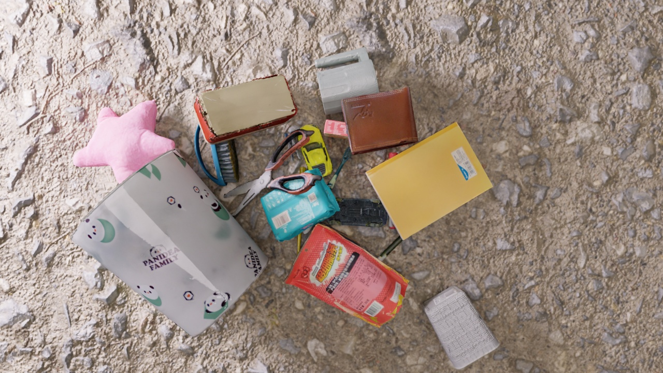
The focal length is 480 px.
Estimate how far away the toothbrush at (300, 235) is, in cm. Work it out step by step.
Edges: (302, 166), (299, 253)
Actual size across the line of sight ~ 16.5 cm
Apparent size = sqrt((302 - 299)**2 + (253 - 166)**2) = 87 px
Distance from the camera = focal length * actual size / apparent size = 480 * 16.5 / 87 = 91.0 cm
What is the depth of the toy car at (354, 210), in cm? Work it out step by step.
Edges: (327, 219), (387, 222)
Actual size across the line of sight ~ 11.2 cm
Apparent size = sqrt((387 - 327)**2 + (222 - 219)**2) = 60 px
Distance from the camera = focal length * actual size / apparent size = 480 * 11.2 / 60 = 89.6 cm
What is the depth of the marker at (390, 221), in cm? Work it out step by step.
Edges: (393, 151), (390, 229)
Actual size across the line of sight ~ 14.8 cm
Apparent size = sqrt((393 - 390)**2 + (229 - 151)**2) = 78 px
Distance from the camera = focal length * actual size / apparent size = 480 * 14.8 / 78 = 91.1 cm
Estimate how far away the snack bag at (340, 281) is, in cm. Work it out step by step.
Edges: (299, 250), (403, 302)
Actual size across the line of sight ~ 21.0 cm
Apparent size = sqrt((403 - 299)**2 + (302 - 250)**2) = 116 px
Distance from the camera = focal length * actual size / apparent size = 480 * 21.0 / 116 = 86.9 cm
